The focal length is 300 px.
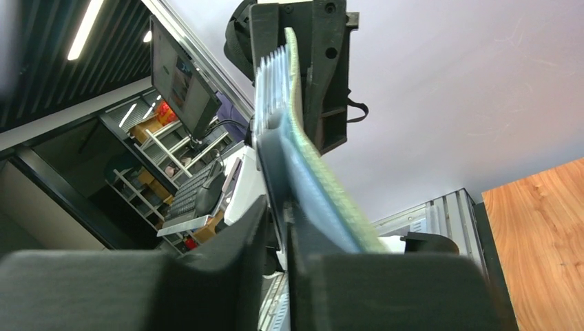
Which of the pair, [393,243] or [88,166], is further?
[88,166]

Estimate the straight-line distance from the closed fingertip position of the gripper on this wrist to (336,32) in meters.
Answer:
0.12

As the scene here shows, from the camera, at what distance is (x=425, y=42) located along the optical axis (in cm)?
54.2

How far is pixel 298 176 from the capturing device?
11.0 centimetres

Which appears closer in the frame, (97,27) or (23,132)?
(97,27)

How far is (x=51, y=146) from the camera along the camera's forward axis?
143.23 inches

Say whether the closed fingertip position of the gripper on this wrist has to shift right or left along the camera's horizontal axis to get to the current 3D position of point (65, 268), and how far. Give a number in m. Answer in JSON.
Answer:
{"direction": "left", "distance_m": 0.019}

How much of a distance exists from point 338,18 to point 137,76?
4901 millimetres

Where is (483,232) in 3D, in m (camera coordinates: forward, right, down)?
(0.544, 0.359, 0.126)

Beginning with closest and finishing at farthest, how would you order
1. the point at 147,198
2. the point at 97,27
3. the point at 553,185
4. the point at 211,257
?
the point at 211,257 < the point at 553,185 < the point at 97,27 < the point at 147,198

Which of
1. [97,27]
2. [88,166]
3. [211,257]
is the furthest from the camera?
[88,166]

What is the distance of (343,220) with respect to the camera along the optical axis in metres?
0.10

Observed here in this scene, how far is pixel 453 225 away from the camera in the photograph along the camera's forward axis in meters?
0.59

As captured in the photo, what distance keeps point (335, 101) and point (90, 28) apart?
347.7 centimetres

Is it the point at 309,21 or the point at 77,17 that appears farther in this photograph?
the point at 77,17

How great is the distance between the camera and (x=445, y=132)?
60.9 centimetres

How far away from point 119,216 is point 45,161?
1088 mm

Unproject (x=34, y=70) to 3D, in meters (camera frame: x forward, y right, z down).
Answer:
(2.783, -2.414, -0.881)

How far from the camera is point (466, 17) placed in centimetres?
50.2

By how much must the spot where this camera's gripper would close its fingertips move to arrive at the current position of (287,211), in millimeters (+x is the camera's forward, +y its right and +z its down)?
(-27, 5, 0)

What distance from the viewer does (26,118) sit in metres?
3.27

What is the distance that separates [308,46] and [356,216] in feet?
0.50

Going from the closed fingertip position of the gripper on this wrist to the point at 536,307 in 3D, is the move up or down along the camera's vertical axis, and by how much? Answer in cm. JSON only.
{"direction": "down", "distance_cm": 16.9}

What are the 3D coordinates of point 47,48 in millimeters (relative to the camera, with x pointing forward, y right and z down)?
(2685, -2210, -1052)

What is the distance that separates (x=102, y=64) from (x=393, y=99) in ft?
13.06

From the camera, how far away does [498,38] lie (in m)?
0.50

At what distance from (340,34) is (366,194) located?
1.994 feet
